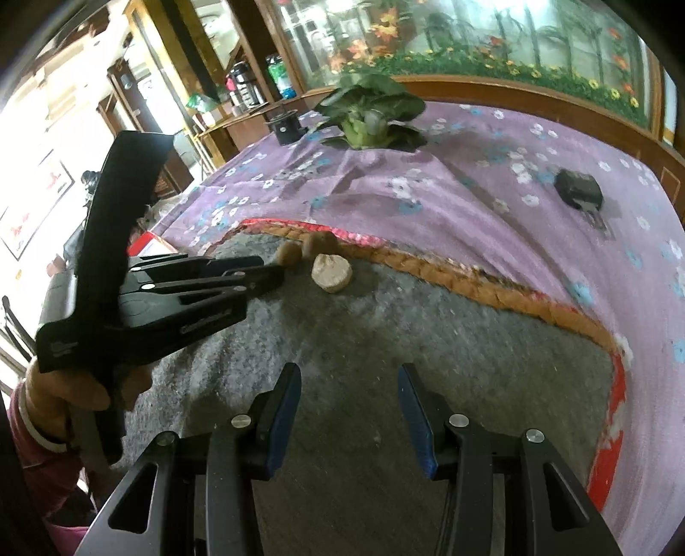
Of pixel (381,506) and pixel (401,295), the one sitting further away is pixel (401,295).
Judging by eye, pixel (221,158) is one hundred eighty centimetres from the camera.
Looking through the camera, pixel (238,291) is about fourteen centimetres away.
Of pixel (358,166) and pixel (471,290), the more remote from the camera is pixel (358,166).
The distance from the camera to pixel (343,194) comes out to twenty-five centimetres.
The straight-line distance between pixel (471,290) and pixel (381,506) is fourteen centimetres.
